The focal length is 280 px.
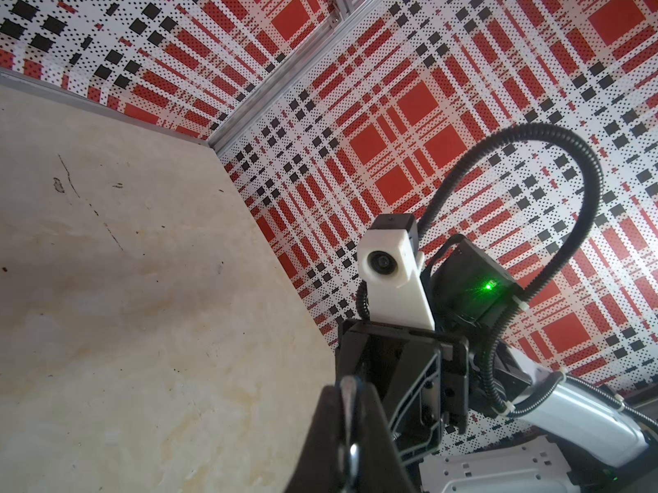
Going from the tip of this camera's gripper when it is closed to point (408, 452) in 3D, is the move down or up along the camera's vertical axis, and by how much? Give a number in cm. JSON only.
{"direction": "down", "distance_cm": 5.7}

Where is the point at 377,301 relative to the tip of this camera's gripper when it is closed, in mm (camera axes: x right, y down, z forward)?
(32, -11, 114)

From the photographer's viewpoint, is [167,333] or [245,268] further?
[245,268]

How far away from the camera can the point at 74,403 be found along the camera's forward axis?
277 mm

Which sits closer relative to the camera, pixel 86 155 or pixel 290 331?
pixel 86 155

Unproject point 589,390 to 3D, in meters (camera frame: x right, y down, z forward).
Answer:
(0.304, 0.158, 0.304)

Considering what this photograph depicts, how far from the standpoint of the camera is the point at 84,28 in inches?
17.35

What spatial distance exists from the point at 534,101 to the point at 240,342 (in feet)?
2.403

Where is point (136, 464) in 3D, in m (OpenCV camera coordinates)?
(-0.189, 0.201, 0.289)

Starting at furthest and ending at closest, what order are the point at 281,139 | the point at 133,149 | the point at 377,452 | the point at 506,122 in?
1. the point at 281,139
2. the point at 506,122
3. the point at 133,149
4. the point at 377,452

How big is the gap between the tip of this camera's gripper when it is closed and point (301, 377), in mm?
498

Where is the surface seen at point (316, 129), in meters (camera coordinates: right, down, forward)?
(-0.028, -0.280, 0.711)

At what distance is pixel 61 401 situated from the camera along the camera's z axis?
27.2 centimetres

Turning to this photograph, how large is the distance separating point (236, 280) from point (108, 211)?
21.7 centimetres

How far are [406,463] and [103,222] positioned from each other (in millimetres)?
446

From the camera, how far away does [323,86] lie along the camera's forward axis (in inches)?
27.28

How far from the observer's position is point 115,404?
301 mm

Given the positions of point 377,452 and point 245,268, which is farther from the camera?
point 245,268

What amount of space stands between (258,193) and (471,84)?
0.579 meters

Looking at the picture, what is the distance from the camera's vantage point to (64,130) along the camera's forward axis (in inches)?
16.56

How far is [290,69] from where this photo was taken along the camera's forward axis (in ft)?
2.272

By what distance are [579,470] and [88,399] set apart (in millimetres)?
571

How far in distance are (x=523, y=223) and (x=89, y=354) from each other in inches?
29.68

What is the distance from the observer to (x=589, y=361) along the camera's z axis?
580mm

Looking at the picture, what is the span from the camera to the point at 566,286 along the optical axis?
578mm

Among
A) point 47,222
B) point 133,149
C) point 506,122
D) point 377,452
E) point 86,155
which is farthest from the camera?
point 506,122

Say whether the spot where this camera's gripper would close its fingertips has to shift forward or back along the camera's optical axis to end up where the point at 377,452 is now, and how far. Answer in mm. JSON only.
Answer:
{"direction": "back", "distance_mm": 30}
